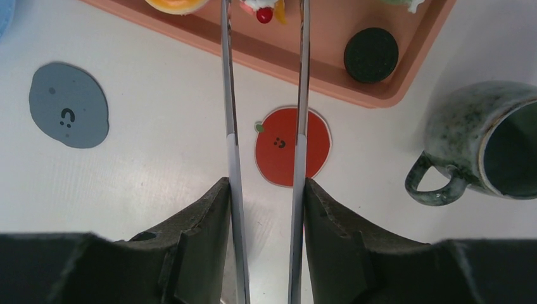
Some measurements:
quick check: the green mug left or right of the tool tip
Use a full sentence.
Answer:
Relative to the gripper, the green mug is on the right.
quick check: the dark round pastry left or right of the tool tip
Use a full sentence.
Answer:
Relative to the gripper, the dark round pastry is on the right.
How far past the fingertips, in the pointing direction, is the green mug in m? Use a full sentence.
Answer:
The green mug lies ahead of the gripper tips, along the gripper axis, by 0.04 m.
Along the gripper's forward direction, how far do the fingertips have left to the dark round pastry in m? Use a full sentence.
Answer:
The axial distance from the jaws to the dark round pastry is 0.14 m.
